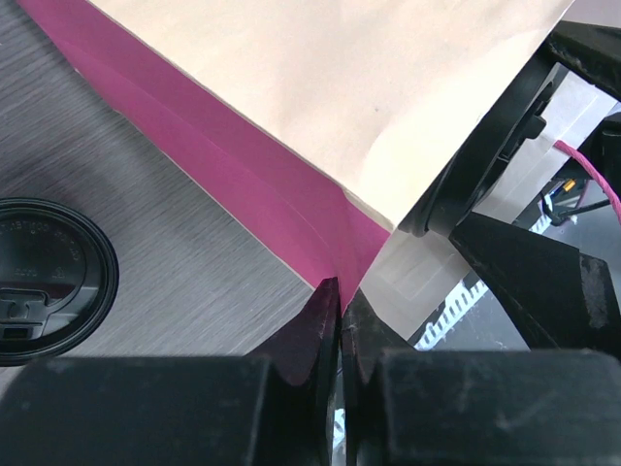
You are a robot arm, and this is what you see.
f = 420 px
true distance pixel <106, 338> to pixel <183, 304> (cm): 5.9
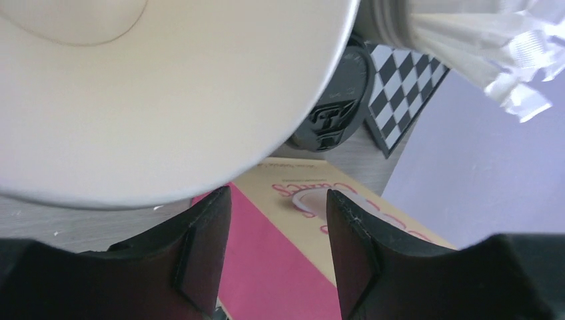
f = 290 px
true distance pixel <318, 231> to pixel <76, 290> (cm): 20.8
